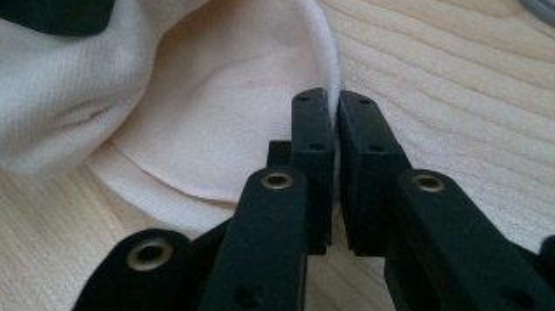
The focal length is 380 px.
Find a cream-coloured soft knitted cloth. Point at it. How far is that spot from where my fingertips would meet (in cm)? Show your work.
Where the fingertips would meet: pixel (329, 132), depth ≈ 11.2 cm
Cream-coloured soft knitted cloth: pixel (246, 53), depth ≈ 12.5 cm
Ahead = object depth - fingertip depth = 12.5 - 11.2 = 1.3 cm
Right of the fingertips ≈ -2.6 cm
Down from the fingertips ≈ -2.5 cm
Total distance = √(ahead² + right² + down²) = √(1.3² + (-2.6)² + (-2.5)²) = 3.8 cm
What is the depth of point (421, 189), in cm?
6.5
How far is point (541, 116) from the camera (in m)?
0.114
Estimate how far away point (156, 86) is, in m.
0.119
